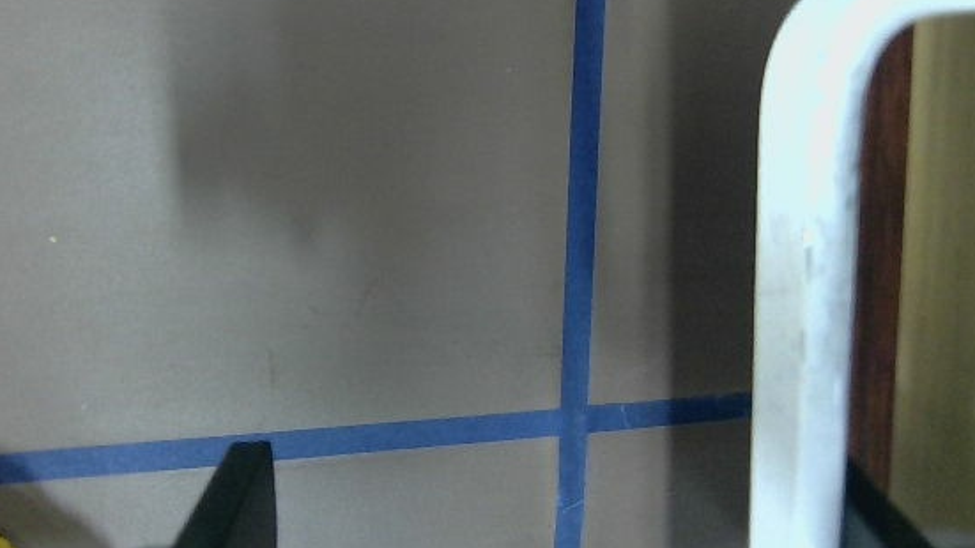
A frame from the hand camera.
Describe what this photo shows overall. A grey-brown surface is crossed by blue lines that meet at a right angle. A blurry white object with a rounded corner fills much of the right side, with dark reddish-brown and yellowish-tan areas beside it. Dark shapes show at the bottom edge, and soft shadows fall on the surface.
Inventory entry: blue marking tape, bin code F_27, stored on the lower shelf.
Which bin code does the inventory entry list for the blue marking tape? The entry lists bin code F_27 for the blue marking tape.
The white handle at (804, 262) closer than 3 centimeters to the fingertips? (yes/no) No.
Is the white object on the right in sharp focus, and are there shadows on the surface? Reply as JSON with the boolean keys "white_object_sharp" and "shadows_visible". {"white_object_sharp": false, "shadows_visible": true}
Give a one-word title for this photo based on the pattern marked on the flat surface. Lines
